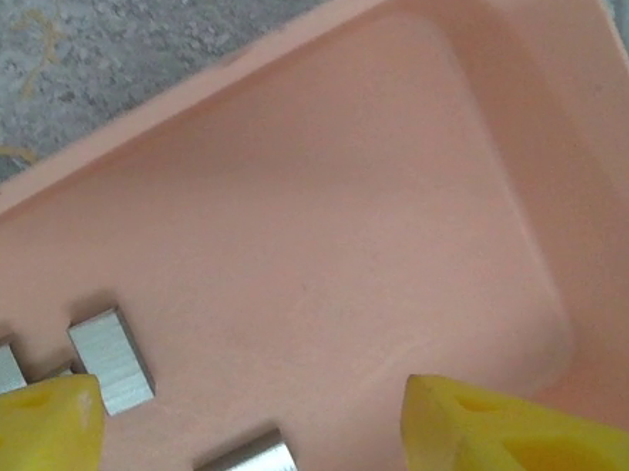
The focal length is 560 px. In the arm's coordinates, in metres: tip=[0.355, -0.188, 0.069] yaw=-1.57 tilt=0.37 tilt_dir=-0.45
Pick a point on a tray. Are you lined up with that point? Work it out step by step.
Tray: at (615, 67)
Going straight down, the gripper lands at: (219, 310)
Offset right in the picture ≈ 0.070 m
Offset up in the picture ≈ 0.057 m
Picture right, in the arm's axes = (cos(yaw), sin(yaw)) = (cos(-1.57), sin(-1.57)) = (0.001, -1.000)
Picture up, in the arm's axes = (-sin(yaw), cos(yaw)) = (1.000, 0.001)
Move = offset right × picture right + offset up × picture up = 0.070 × (0.001, -1.000) + 0.057 × (1.000, 0.001) = (0.057, -0.070) m
New position = tip + move = (0.355, -0.188) + (0.057, -0.070) = (0.412, -0.258) m
Length of the move = √(0.057² + (-0.070)²) = 0.090 m
Lined up (within 0.02 m)? 0.090 ≥ 0.02, so no
